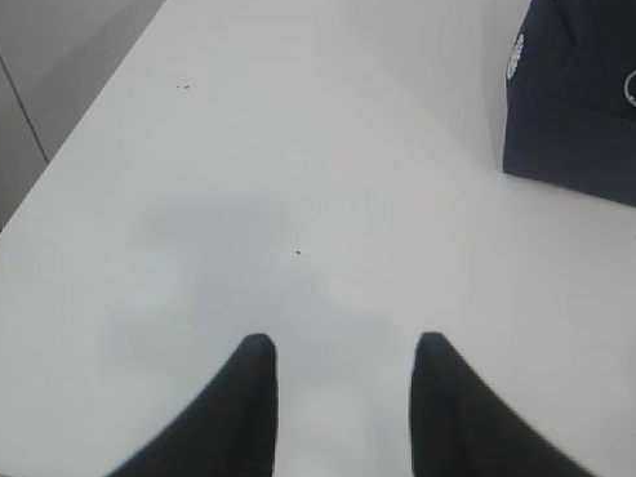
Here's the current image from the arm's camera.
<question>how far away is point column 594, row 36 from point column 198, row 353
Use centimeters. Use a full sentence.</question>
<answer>The 3D distance between point column 198, row 353 and point column 594, row 36 comes to 26.6 cm.</answer>
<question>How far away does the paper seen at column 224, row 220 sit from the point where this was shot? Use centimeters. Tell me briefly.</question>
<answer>I can't find the paper in this picture.</answer>
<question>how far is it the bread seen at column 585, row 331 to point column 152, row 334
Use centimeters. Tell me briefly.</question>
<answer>The camera can't see the bread from here.</answer>
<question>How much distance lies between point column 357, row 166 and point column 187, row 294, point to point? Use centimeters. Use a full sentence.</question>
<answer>A string stretched from point column 357, row 166 to point column 187, row 294 would measure 13.7 cm.</answer>
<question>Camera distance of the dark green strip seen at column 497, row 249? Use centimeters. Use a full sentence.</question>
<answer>I don't see the dark green strip anywhere in the frame.</answer>
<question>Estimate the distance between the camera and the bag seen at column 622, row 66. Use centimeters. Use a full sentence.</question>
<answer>Seen from the camera, the bag seen at column 622, row 66 lies at a depth of 33.5 cm.</answer>
